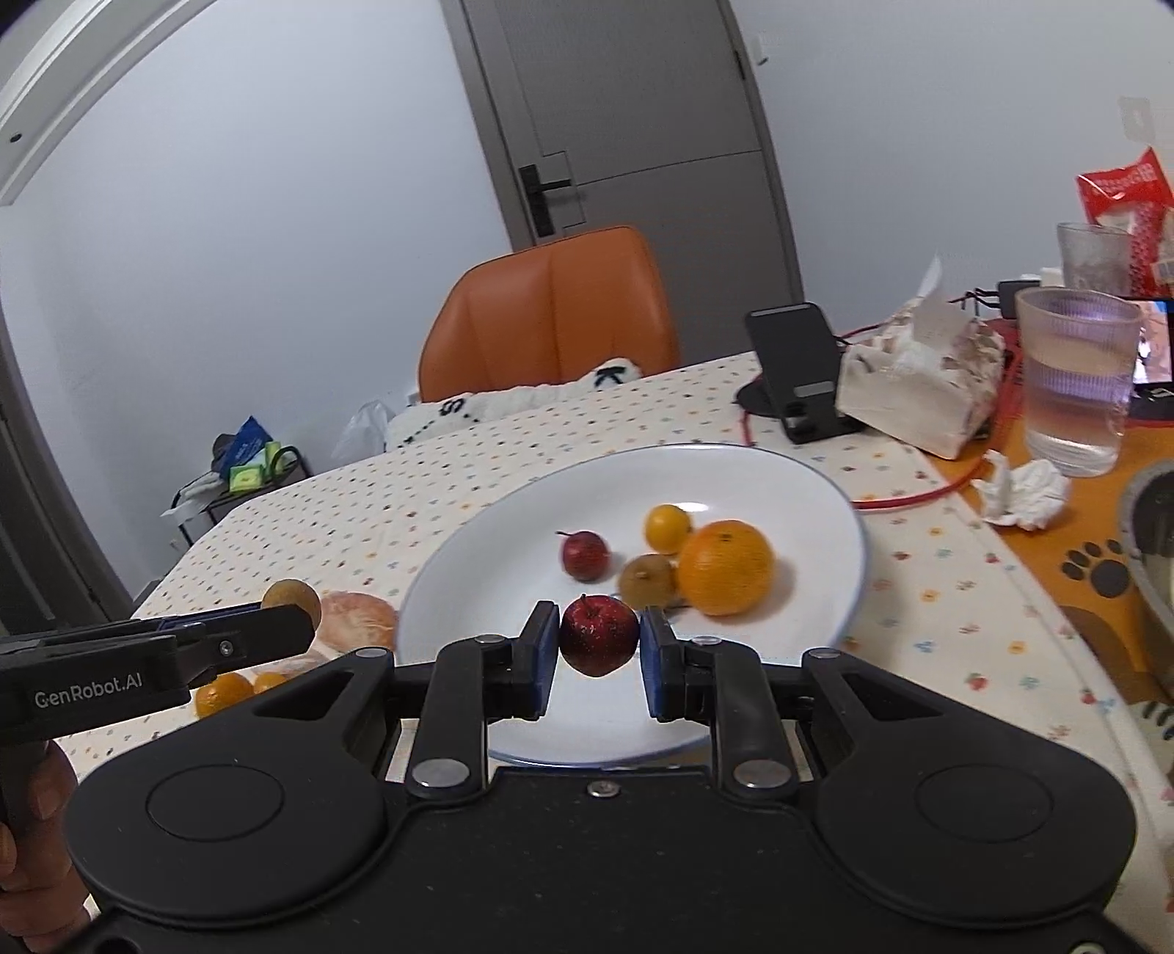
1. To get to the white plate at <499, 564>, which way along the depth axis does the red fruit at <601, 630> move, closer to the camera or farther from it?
farther
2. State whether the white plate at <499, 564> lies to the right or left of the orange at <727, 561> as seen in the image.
left
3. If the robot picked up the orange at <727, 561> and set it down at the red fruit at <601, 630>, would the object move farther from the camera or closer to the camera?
closer
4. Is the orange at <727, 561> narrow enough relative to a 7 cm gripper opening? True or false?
true
